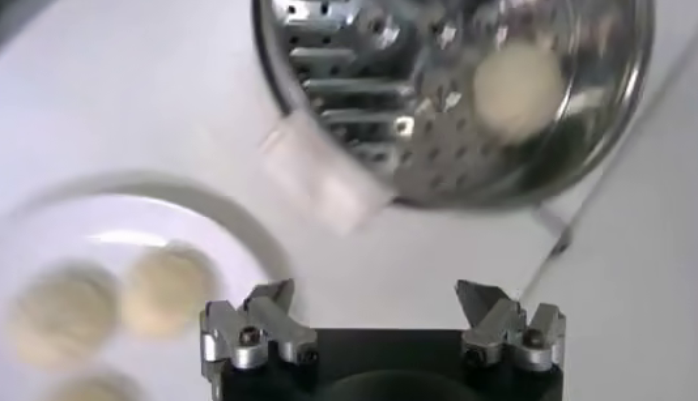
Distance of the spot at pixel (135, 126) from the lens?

414 millimeters.

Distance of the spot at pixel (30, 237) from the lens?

391 millimeters.

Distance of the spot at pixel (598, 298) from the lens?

476 millimeters.

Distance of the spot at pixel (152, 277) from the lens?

407 millimeters.

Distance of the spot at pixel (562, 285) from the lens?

515 millimeters.

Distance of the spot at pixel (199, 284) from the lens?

418 millimeters.

